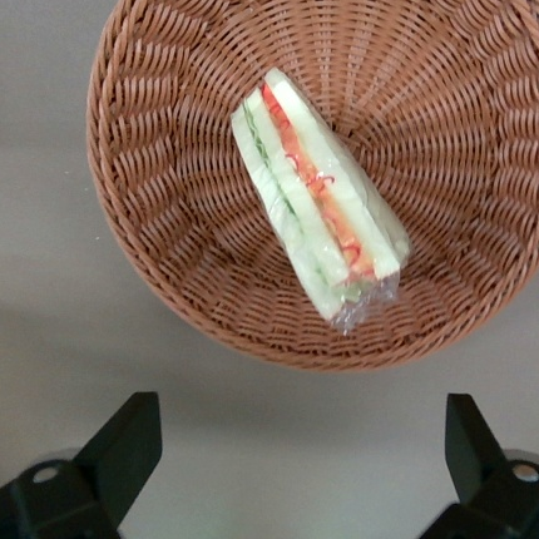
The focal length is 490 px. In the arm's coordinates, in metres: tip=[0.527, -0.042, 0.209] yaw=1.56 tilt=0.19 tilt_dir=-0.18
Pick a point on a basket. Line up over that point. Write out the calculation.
Basket: pixel (164, 88)
Going straight down, the gripper lands at: (323, 291)
Gap right in the picture ≈ -0.104 m
Gap up in the picture ≈ 0.092 m
Picture right, in the arm's axes = (cos(yaw), sin(yaw)) = (cos(1.56), sin(1.56)) = (0.011, 1.000)
Picture up, in the arm's axes = (-sin(yaw), cos(yaw)) = (-1.000, 0.011)
Move = gap right * picture right + gap up * picture up = -0.104 * (0.011, 1.000) + 0.092 * (-1.000, 0.011) = (-0.093, -0.103) m
New position = tip + move = (0.527, -0.042) + (-0.093, -0.103) = (0.434, -0.145) m
Length of the move = sqrt((-0.093)^2 + (-0.103)^2) = 0.139 m
Lined up before the move (within 0.02 m)? 0.139 >= 0.02, so no
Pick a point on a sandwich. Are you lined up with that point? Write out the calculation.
Sandwich: pixel (313, 193)
Going straight down, the gripper lands at: (323, 291)
Gap right in the picture ≈ -0.005 m
Gap up in the picture ≈ 0.041 m
Picture right, in the arm's axes = (cos(yaw), sin(yaw)) = (cos(1.56), sin(1.56)) = (0.011, 1.000)
Picture up, in the arm's axes = (-sin(yaw), cos(yaw)) = (-1.000, 0.011)
Move = gap right * picture right + gap up * picture up = -0.005 * (0.011, 1.000) + 0.041 * (-1.000, 0.011) = (-0.041, -0.005) m
New position = tip + move = (0.527, -0.042) + (-0.041, -0.005) = (0.486, -0.047) m
Length of the move = sqrt((-0.041)^2 + (-0.005)^2) = 0.041 m
Lined up (within 0.02 m)? 0.041 >= 0.02, so no
